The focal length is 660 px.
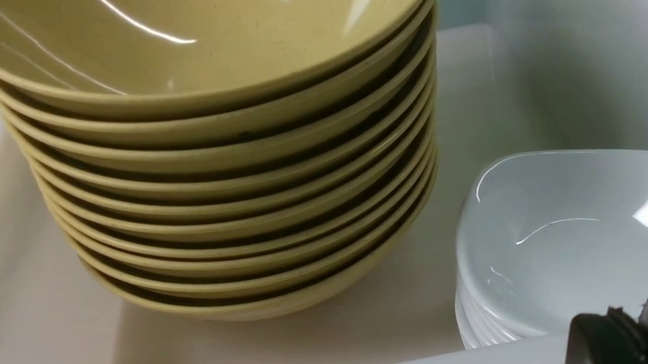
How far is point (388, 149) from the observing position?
293 mm

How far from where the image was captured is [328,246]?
0.293 metres

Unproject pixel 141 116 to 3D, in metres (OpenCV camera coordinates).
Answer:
(-0.064, -0.023, 0.241)

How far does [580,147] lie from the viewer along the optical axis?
1.478 ft

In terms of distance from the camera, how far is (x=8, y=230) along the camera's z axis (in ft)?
1.106

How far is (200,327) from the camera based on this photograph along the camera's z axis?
0.402 metres

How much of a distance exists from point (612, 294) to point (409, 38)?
0.145m

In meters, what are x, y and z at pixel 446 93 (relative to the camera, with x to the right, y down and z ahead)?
(0.098, -0.071, 0.529)

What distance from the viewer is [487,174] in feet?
1.081

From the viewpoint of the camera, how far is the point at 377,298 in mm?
397

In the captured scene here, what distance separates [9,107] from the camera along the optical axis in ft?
0.896

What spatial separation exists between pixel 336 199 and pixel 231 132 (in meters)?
0.059

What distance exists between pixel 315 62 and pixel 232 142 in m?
0.044

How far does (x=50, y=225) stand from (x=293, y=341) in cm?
14.7

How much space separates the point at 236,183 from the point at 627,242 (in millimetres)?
188

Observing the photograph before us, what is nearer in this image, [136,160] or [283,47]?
[136,160]

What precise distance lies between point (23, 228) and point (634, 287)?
297mm

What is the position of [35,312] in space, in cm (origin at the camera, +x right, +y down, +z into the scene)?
(-14.3, 6.5, 34.2)

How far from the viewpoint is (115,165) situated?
10.30 inches

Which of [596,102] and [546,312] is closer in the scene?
[546,312]
